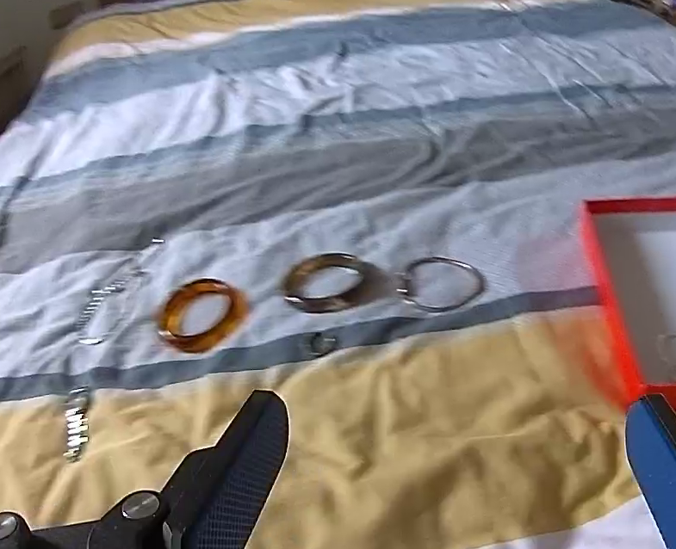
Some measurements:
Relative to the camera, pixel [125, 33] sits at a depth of 54.2in.
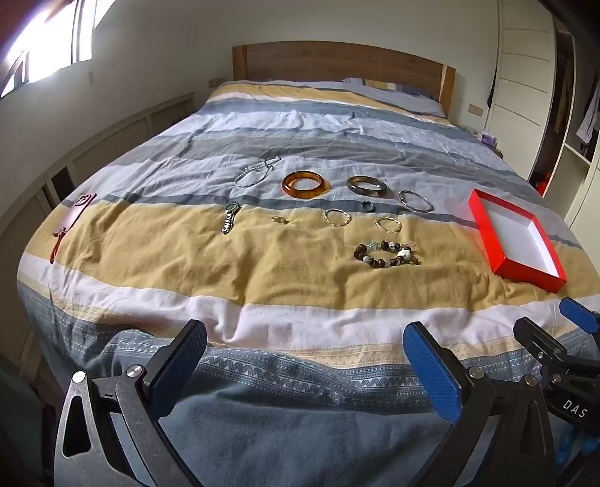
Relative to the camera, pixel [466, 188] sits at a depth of 17.8in.
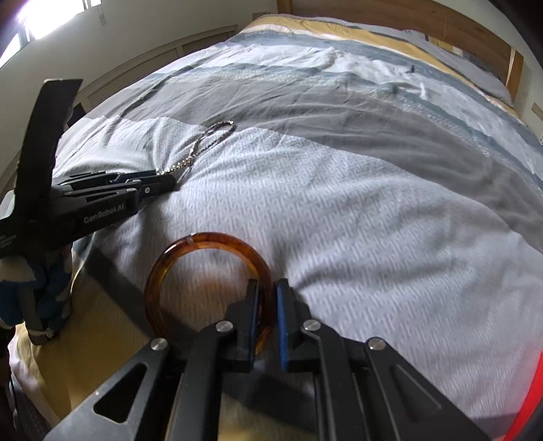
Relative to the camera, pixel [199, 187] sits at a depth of 6.4in.
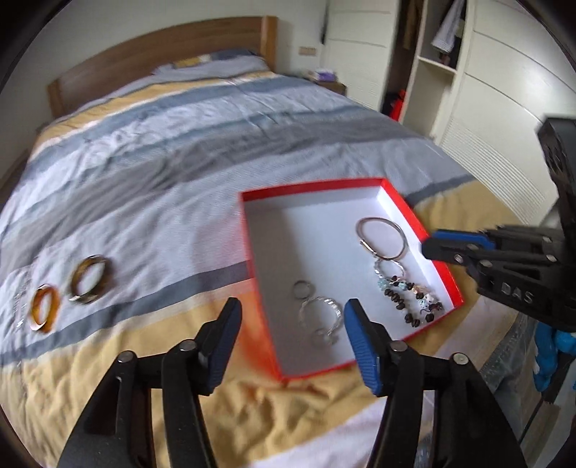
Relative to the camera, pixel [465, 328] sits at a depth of 7.5in.
